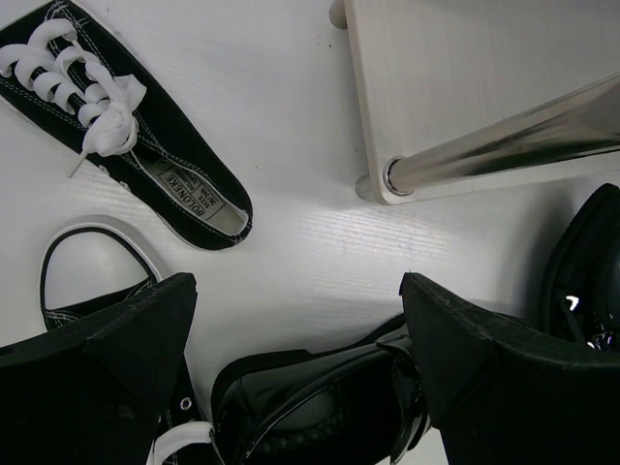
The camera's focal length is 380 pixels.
If the photo is rotated 180 degrees, on which side of the silver leg at x=334, y=16 does the small black canvas sneaker at x=70, y=77 appear, right or left?
[A] right [B] left
-> A
Of the silver leg at x=334, y=16 and the small black canvas sneaker at x=70, y=77, how many sit further right in the photo than the small black canvas sneaker at x=70, y=77: one or none?
[A] one [B] none
-> A
